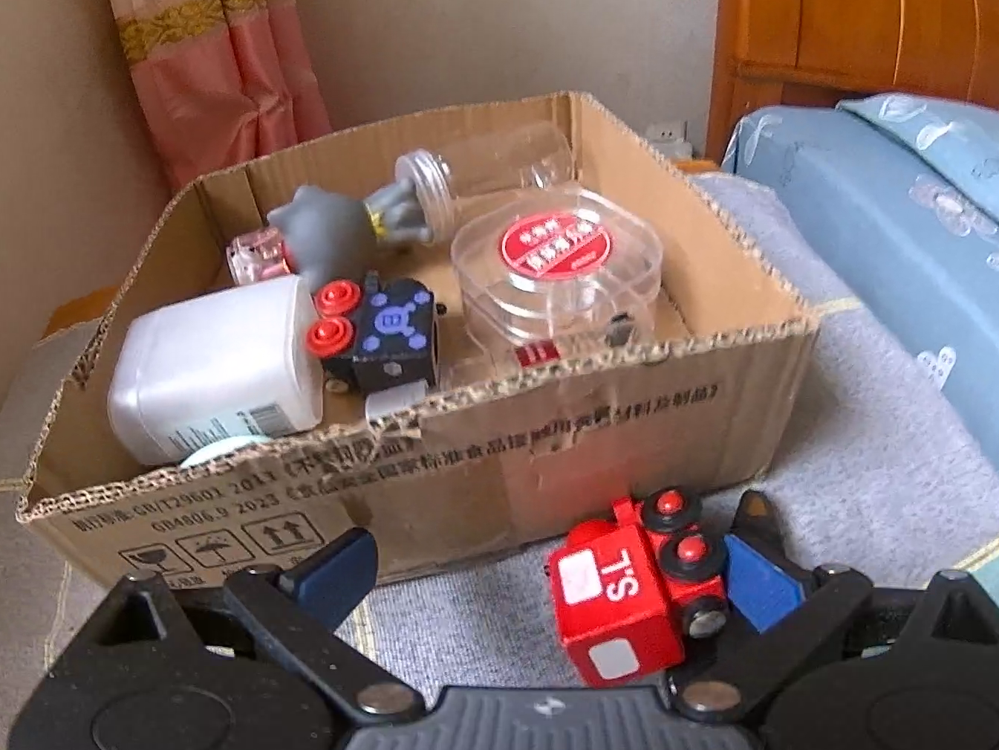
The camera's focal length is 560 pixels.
Q: Given the red toy train car at <622, 597> and the black toy car at <387, 337>, return the one farther from the camera.
A: The black toy car sits farther back.
Q: Of the white bottle and the cardboard box, which one is farther from the camera?
A: Probably the white bottle.
Q: Edge to edge, how wide is the red toy train car at <622, 597>? No need to be exact.
A: Just about 0.05 m.
Q: Between the folded blue quilt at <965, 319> and the wooden headboard, which is nearer the lens?
A: The folded blue quilt is nearer the lens.
